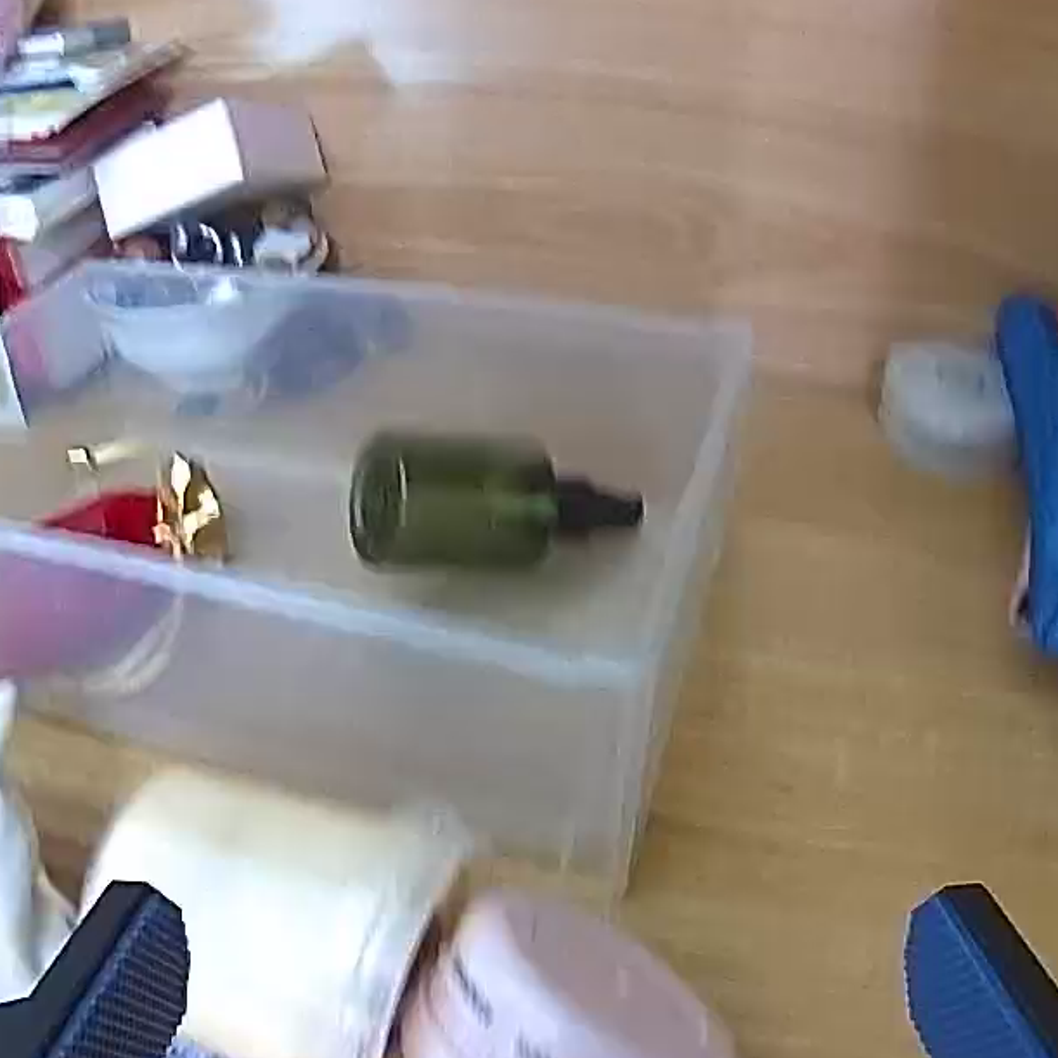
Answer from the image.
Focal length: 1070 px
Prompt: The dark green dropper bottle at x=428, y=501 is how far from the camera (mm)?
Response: 293

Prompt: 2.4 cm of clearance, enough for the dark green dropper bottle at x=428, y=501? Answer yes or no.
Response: no

